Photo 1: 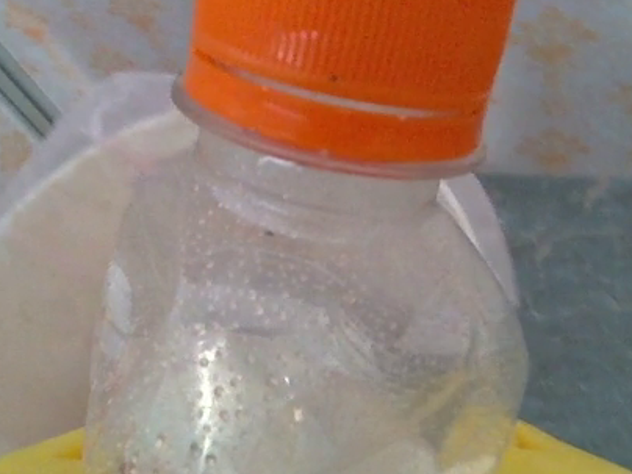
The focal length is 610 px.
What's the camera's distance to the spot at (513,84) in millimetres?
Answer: 502 millimeters
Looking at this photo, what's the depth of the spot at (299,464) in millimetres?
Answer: 63 millimeters
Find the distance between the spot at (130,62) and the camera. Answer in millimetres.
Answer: 616 millimeters
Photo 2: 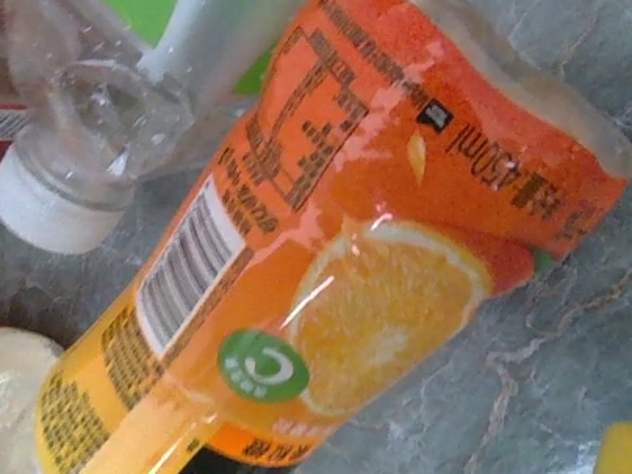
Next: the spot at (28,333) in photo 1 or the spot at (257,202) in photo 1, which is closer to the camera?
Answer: The spot at (257,202) in photo 1
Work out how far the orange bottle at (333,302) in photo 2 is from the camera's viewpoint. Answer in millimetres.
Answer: 100 millimeters
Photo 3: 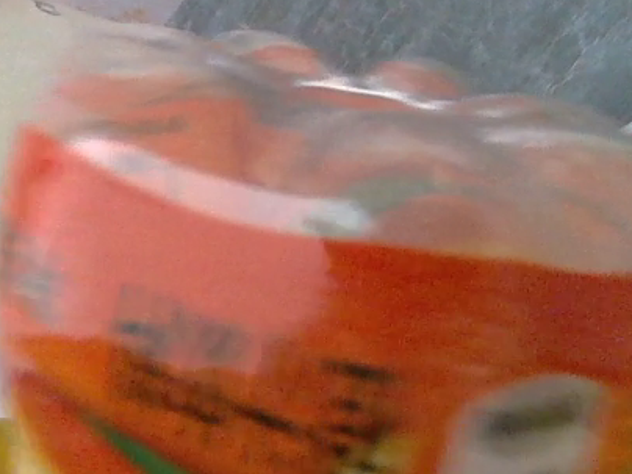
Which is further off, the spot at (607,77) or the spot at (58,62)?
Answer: The spot at (607,77)
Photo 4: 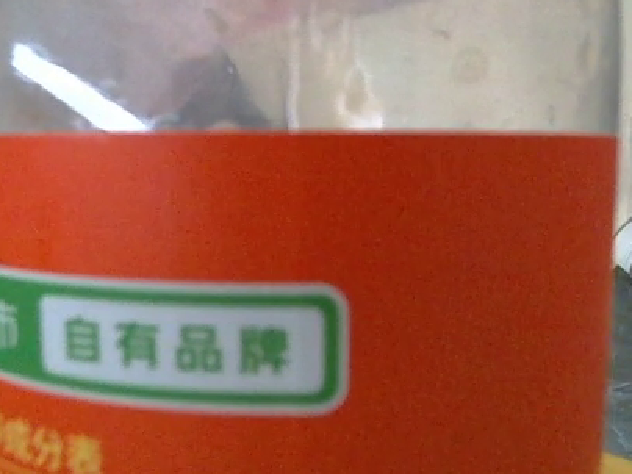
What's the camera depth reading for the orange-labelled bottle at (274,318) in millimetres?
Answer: 40 millimeters
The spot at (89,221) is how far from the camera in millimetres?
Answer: 40 millimeters
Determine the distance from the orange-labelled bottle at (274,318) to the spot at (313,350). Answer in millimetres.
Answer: 3 millimeters
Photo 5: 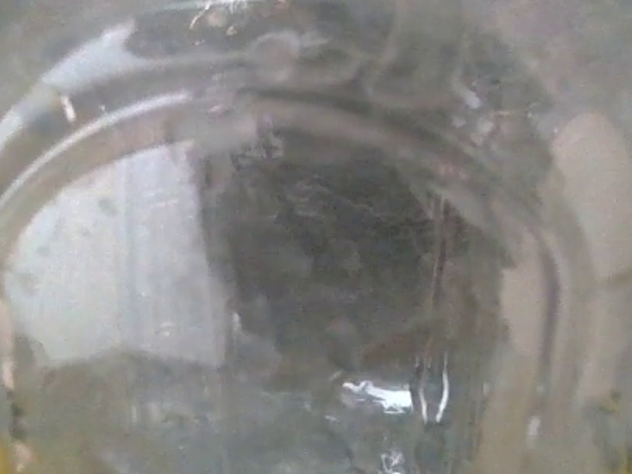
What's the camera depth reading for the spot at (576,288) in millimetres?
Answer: 108 millimeters
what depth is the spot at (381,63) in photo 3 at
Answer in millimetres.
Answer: 429 millimeters
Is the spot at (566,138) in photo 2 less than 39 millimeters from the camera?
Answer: No
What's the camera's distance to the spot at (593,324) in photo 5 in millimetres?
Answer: 109 millimeters
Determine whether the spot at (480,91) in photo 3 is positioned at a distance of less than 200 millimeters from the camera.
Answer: No
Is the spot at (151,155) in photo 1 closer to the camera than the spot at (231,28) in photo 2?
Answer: No
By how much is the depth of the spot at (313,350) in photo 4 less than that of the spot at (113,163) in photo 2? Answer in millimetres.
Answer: 90 millimeters
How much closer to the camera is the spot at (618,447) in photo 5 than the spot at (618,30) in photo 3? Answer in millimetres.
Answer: 194 millimeters
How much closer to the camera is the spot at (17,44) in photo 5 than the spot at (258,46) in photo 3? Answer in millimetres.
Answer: 419 millimeters
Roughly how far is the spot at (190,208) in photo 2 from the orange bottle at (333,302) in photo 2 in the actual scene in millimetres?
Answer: 37 millimeters
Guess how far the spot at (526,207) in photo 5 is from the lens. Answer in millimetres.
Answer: 105 millimeters
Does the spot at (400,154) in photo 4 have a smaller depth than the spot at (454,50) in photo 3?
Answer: Yes
